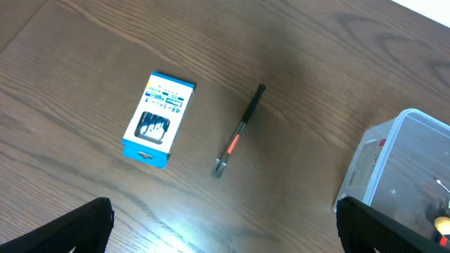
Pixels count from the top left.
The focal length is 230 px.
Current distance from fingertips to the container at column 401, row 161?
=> Roughly 17.4 inches.
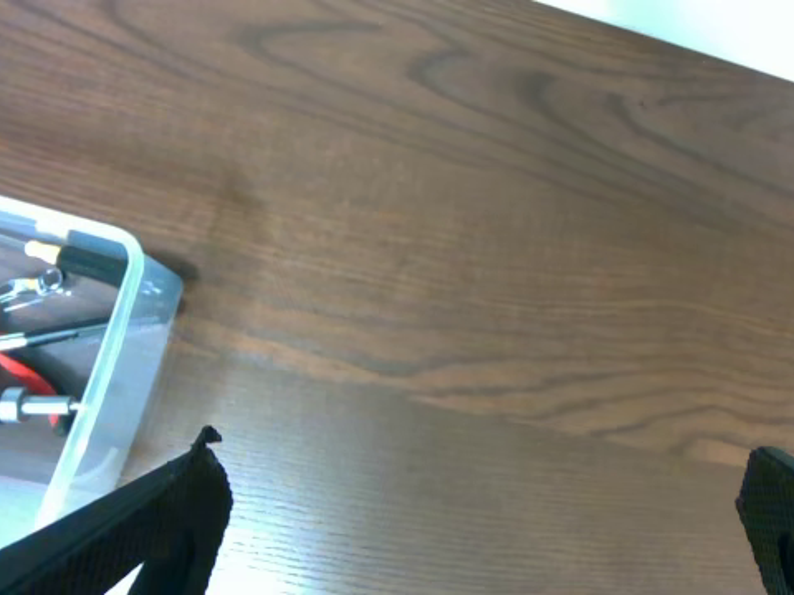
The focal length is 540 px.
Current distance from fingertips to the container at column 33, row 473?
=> Roughly 16.1 inches.
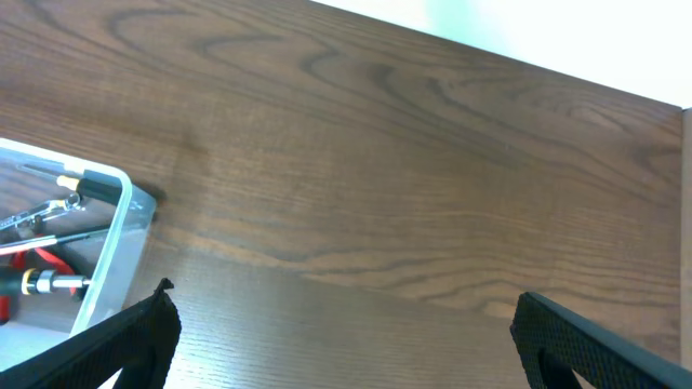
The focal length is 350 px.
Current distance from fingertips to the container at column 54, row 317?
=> Roughly 16.3 inches.
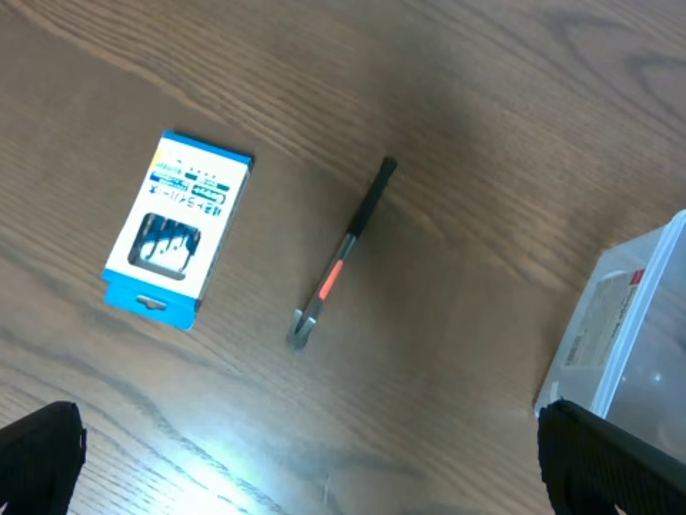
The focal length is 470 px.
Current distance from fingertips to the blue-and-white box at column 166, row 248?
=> Roughly 11.9 inches.
